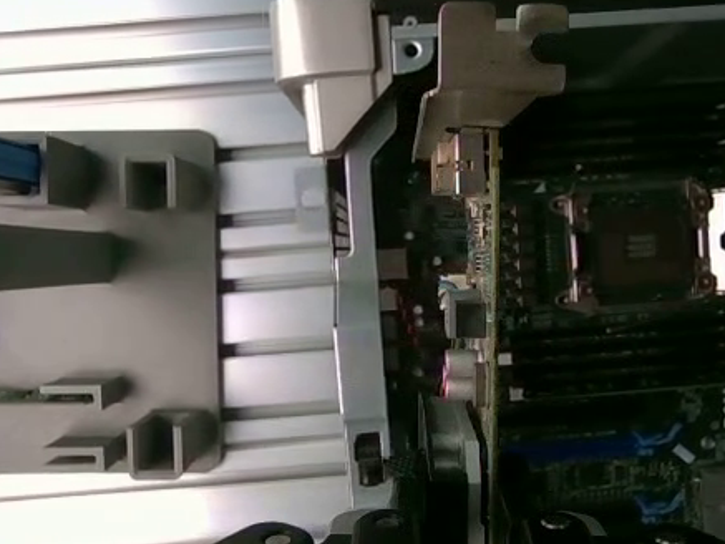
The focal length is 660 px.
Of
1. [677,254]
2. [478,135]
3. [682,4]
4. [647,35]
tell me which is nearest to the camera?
[478,135]

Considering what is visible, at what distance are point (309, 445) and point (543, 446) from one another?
142 mm

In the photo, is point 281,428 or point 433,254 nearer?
point 433,254

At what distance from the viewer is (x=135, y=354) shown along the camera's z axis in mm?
409

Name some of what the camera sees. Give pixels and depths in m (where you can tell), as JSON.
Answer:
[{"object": "CPU socket", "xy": [621, 246], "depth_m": 0.370}, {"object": "gpu", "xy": [475, 287]}]

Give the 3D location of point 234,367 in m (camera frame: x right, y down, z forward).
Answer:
(-0.078, 0.059, 0.409)

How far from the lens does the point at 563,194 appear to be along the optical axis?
0.372 metres

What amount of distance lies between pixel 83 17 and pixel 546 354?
13.58 inches

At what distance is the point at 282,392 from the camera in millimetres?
407

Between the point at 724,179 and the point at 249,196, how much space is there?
0.283 metres

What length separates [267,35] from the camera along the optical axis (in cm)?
40.3

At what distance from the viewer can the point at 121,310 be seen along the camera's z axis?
0.409m

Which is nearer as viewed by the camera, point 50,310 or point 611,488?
point 611,488

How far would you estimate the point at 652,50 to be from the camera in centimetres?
29.9

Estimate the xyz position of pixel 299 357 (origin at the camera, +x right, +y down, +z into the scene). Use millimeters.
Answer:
(-38, 52, 405)

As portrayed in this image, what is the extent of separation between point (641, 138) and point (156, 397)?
1.076 ft

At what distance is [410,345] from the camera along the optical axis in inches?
14.79

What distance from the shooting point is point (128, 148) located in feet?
1.333
